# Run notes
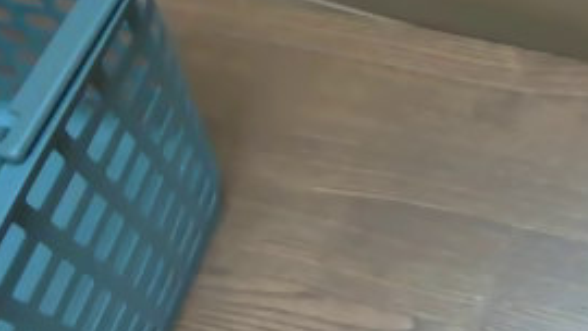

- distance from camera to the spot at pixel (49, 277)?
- 0.356 m
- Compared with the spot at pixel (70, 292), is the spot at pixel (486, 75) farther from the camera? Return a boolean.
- true
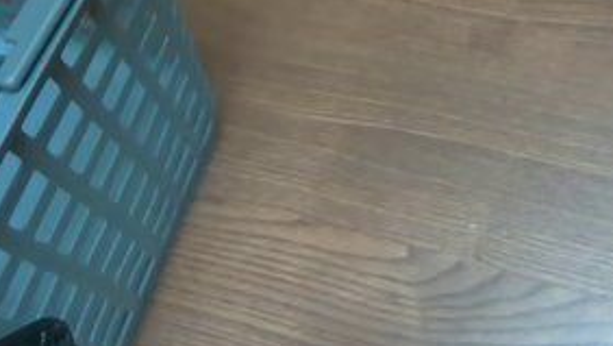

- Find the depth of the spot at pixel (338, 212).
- 0.543 m
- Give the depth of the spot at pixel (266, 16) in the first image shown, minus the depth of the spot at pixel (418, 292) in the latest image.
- 0.166 m
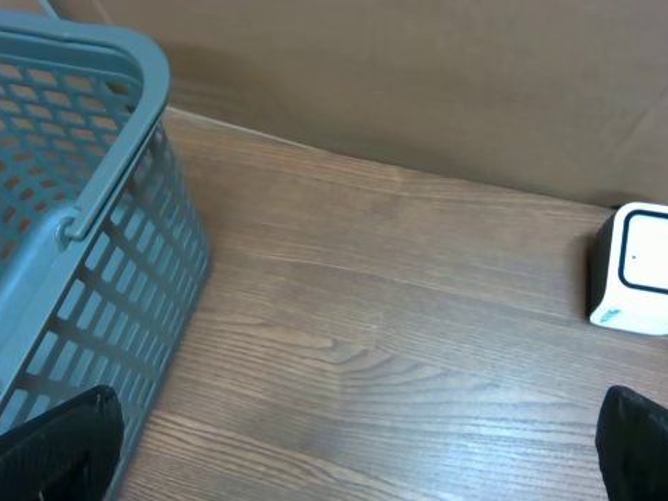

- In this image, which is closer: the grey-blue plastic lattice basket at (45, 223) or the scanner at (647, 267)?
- the scanner
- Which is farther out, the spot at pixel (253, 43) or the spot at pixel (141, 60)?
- the spot at pixel (253, 43)
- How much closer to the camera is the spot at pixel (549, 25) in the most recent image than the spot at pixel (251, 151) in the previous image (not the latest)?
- 0.181 m
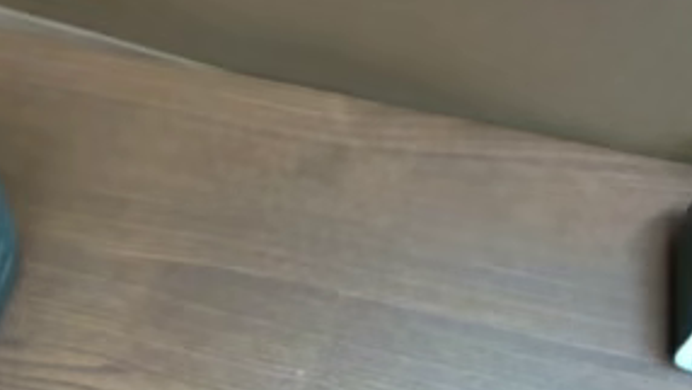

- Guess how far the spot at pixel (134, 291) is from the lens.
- 0.542 m
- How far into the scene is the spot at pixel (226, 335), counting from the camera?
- 0.531 m
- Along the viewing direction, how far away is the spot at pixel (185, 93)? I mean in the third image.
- 0.667 m
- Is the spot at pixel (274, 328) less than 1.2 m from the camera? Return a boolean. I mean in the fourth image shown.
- true
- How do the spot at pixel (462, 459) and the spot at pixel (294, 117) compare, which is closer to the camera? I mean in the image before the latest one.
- the spot at pixel (462, 459)
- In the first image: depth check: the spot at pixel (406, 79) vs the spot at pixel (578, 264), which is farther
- the spot at pixel (406, 79)
